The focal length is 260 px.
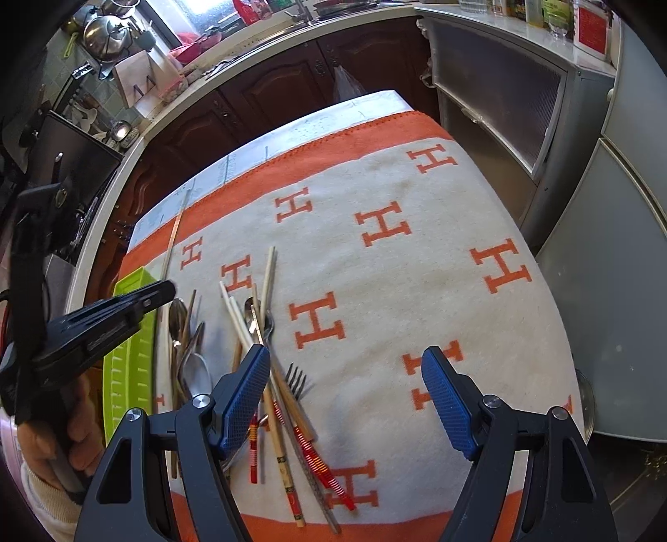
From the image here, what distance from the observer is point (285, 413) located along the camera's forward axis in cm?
19.0

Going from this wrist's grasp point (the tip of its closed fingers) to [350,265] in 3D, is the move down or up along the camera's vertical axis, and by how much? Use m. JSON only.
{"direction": "up", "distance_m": 0.056}

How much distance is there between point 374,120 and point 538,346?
346 millimetres

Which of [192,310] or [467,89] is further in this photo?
[467,89]

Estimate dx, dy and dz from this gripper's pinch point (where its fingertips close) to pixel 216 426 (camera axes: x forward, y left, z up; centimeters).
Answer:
(-6.5, 4.1, -0.7)

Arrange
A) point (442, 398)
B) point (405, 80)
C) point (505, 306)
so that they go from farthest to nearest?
point (405, 80)
point (505, 306)
point (442, 398)

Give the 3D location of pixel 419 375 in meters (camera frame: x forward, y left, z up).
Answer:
(0.183, -0.057, -0.068)

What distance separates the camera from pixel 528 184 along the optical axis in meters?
0.494

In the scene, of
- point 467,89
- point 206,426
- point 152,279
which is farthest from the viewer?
point 467,89

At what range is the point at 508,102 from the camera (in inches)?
15.35

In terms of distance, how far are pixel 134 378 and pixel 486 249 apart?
1.412 feet

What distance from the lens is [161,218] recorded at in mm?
422

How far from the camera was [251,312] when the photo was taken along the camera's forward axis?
23.9 cm

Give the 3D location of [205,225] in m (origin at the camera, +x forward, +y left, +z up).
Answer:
(0.339, 0.211, 0.093)

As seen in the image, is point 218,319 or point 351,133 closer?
point 218,319

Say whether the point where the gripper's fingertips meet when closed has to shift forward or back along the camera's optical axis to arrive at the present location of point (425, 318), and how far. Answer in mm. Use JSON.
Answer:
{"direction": "forward", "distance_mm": 69}

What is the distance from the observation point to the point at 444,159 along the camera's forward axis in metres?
0.252

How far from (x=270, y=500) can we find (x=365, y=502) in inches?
3.67

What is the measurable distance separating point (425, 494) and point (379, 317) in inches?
6.12

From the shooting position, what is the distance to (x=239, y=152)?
40.7cm

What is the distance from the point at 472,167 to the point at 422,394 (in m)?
0.241

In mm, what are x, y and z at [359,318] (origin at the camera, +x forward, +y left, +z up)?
(215, -12, -27)

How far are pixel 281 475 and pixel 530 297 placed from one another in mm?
267

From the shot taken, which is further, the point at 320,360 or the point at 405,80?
the point at 405,80

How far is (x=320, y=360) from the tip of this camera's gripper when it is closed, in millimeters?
89

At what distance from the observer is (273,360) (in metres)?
0.225

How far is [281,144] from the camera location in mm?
367
